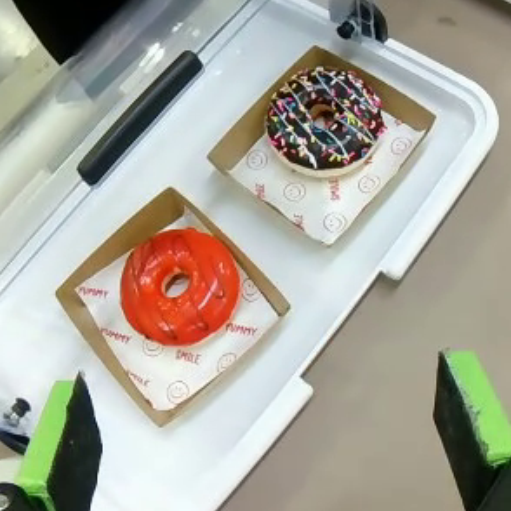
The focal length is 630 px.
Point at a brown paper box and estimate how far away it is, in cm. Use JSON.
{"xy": [171, 204], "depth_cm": 49.9}
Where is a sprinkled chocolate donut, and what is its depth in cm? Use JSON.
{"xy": [325, 124], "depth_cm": 51.9}
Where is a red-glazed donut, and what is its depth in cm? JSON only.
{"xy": [190, 256], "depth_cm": 46.4}
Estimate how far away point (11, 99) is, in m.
1.832
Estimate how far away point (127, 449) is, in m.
0.442
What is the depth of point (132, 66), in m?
0.367
